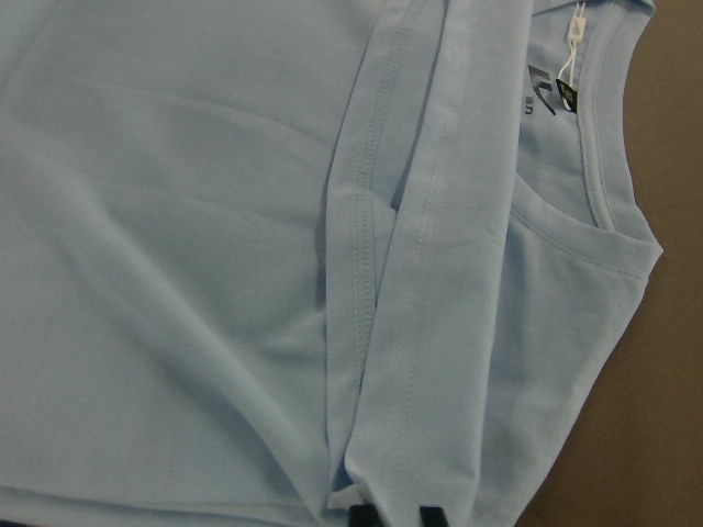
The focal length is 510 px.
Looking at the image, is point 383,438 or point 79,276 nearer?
point 383,438

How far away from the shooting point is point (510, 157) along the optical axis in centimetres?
24.7

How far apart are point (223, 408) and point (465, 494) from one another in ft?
0.32

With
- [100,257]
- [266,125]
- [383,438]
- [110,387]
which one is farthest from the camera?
[266,125]

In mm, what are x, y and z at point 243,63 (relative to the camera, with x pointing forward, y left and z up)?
(275, 59, 108)

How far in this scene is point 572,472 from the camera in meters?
0.20

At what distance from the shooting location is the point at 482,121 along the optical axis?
0.26m

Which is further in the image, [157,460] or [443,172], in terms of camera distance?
[443,172]

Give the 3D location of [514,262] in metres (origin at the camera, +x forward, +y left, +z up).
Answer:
(0.236, -0.075, -0.001)

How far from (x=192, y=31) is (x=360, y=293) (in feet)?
0.59

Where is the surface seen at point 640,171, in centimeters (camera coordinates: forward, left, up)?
(25.8, -14.7, 4.6)

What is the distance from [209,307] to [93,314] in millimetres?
49

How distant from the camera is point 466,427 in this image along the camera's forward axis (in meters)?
0.19

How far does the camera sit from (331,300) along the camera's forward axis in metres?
0.22

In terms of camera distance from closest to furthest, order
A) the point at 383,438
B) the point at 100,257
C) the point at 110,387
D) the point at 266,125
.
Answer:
the point at 383,438 → the point at 110,387 → the point at 100,257 → the point at 266,125

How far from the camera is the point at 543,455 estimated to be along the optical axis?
7.98 inches

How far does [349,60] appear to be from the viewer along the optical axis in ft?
0.91

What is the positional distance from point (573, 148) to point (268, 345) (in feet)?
0.60

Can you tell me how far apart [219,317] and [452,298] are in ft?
0.33

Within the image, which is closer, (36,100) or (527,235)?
(527,235)

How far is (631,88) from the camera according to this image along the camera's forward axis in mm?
278

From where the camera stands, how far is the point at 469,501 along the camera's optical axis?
177 millimetres

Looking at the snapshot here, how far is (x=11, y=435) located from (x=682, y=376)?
0.913ft
